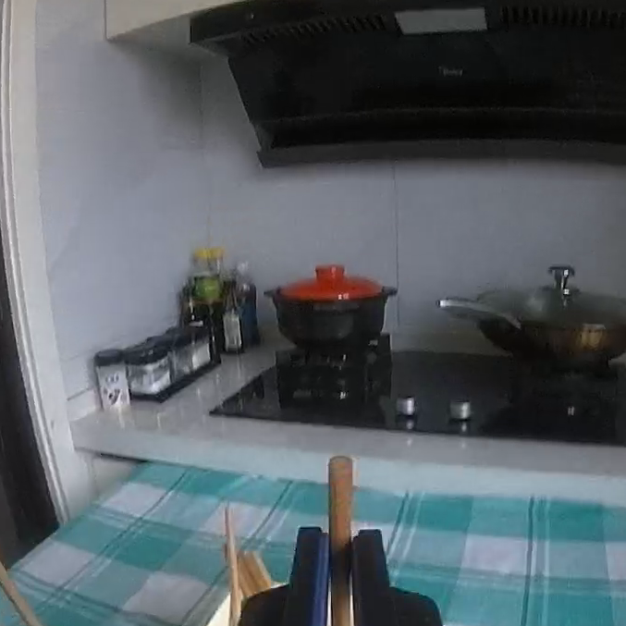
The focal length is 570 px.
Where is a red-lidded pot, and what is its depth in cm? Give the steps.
Position in the image: (337, 308)
Endpoints: (275, 309), (385, 309)
Span in pixels = 385 - 275 = 110 px
Actual span ≈ 20.3 cm
Depth = focal length × actual span / span in pixels = 570 × 20.3 / 110 = 105.2 cm
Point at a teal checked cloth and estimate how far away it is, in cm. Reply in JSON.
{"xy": [531, 585], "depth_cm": 58.2}
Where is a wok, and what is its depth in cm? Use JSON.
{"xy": [558, 317], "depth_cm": 84.0}
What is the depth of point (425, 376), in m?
1.099
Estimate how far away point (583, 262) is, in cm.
113.8
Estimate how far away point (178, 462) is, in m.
0.901
